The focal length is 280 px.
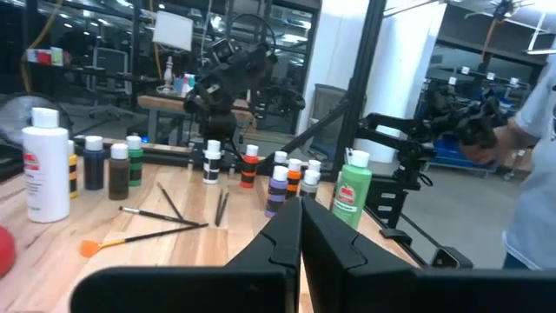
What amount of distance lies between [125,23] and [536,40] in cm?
667.6

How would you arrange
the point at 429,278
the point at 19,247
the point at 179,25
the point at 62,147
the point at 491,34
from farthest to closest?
the point at 491,34 > the point at 179,25 > the point at 62,147 > the point at 19,247 > the point at 429,278

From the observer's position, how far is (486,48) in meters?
4.770

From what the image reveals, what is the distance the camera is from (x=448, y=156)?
15.671 feet

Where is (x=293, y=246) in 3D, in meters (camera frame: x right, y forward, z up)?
(0.003, 0.066, -0.020)

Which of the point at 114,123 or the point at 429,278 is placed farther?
the point at 114,123

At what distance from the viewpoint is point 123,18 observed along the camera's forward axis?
13.578 feet

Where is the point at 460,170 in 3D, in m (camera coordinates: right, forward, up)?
(3.349, 5.162, -0.213)

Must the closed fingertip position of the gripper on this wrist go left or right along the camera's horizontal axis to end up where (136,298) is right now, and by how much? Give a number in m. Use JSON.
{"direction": "left", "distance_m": 0.028}

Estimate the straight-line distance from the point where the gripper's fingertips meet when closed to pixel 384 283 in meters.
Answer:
0.066

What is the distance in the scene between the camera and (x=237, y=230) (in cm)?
48.4

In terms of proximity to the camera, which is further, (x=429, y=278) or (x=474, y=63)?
(x=474, y=63)

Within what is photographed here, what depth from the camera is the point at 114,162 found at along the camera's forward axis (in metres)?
0.492

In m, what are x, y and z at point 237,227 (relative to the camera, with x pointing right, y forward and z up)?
(-0.074, 0.494, -0.119)

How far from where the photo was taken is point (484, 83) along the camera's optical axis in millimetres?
4755

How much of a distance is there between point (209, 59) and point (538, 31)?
636.3 cm

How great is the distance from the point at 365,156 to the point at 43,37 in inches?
207.60

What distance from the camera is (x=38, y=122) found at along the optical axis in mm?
380

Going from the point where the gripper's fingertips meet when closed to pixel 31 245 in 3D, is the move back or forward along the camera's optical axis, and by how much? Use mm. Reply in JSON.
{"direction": "forward", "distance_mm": 250}

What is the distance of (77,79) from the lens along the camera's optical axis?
4.206 metres

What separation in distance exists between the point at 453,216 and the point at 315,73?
9.805 ft

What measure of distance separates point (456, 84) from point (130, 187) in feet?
18.038

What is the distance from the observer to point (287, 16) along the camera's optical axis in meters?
4.741

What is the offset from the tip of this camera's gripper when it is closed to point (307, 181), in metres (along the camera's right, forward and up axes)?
(0.042, 0.431, -0.023)

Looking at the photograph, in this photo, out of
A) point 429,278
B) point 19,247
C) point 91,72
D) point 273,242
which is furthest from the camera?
point 91,72

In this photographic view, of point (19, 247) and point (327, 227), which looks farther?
point (19, 247)

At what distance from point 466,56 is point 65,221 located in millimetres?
5949
